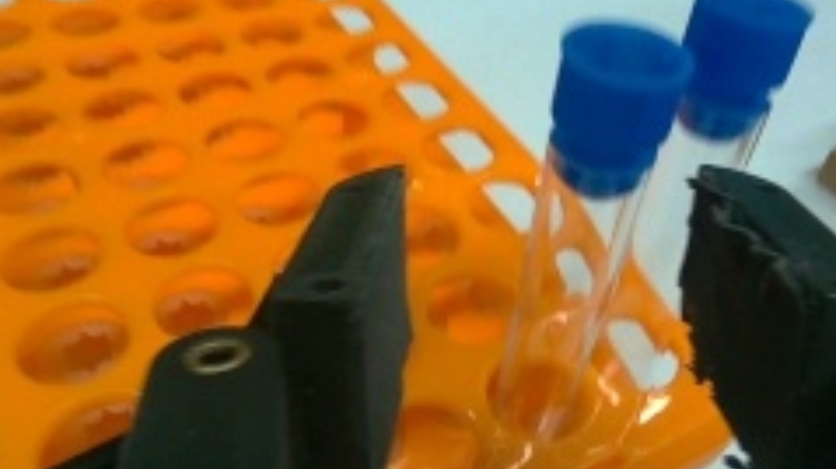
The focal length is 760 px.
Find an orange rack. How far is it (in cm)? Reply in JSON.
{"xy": [173, 71], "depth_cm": 19.6}
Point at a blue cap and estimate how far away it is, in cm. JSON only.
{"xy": [624, 68], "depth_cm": 9.4}
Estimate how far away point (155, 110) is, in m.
0.187
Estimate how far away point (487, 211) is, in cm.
17.3
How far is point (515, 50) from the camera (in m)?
0.321
